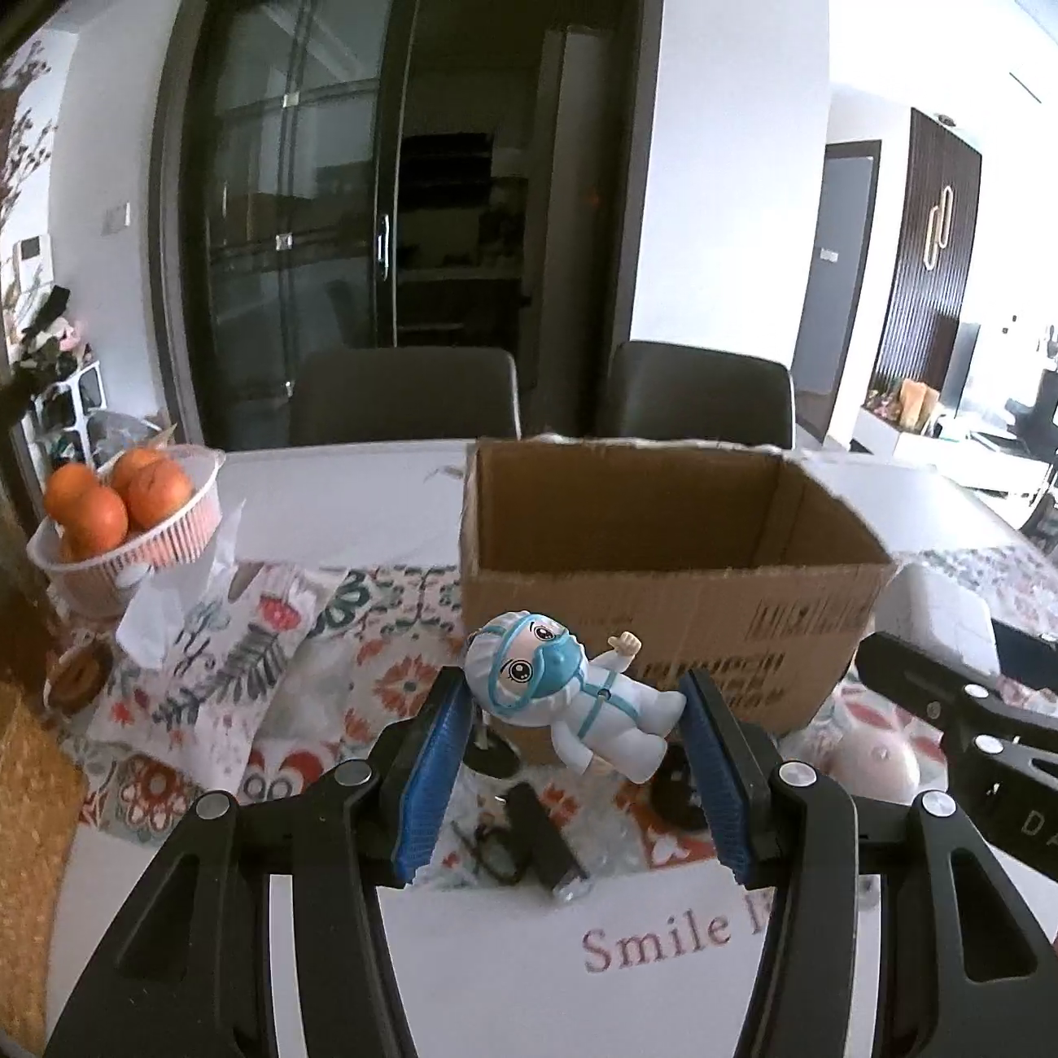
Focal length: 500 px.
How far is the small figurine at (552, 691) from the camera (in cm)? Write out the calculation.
Physical span ≈ 4.9 cm
Endpoints: (464, 672), (679, 720)
Span in the image = √((679 − 464)² + (720 − 672)²) = 220 px
Distance = focal length × physical span ÷ span in the image = 500 × 4.9 ÷ 220 = 11.1 cm
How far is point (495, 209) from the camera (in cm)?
240.7
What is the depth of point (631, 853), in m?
0.250
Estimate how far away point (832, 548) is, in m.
0.300
